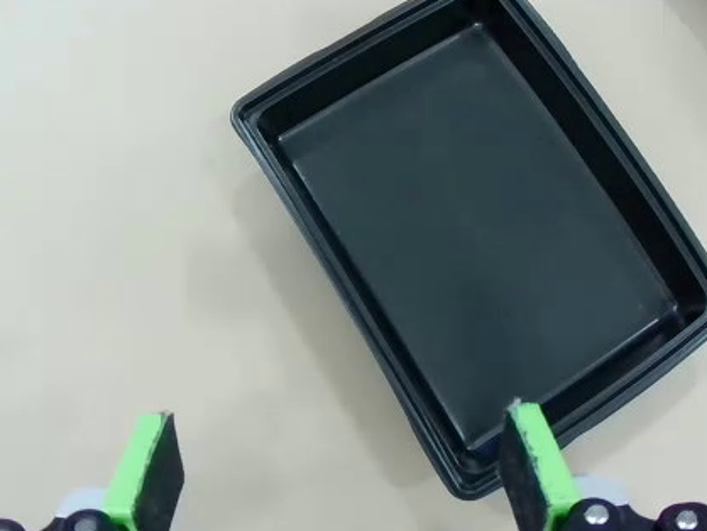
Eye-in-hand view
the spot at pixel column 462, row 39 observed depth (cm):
27.3
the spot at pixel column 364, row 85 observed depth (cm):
27.5
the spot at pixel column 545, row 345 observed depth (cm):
25.2
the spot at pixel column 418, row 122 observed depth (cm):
27.1
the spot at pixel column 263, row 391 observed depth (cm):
26.4
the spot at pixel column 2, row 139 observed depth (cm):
29.5
